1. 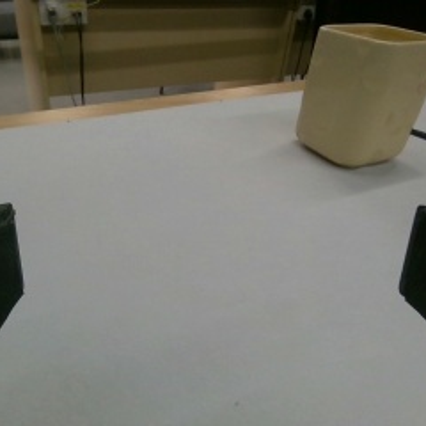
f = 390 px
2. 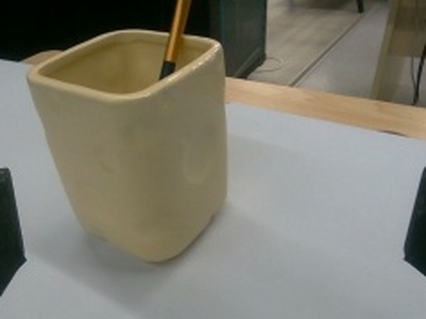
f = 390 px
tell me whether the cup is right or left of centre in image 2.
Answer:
Left
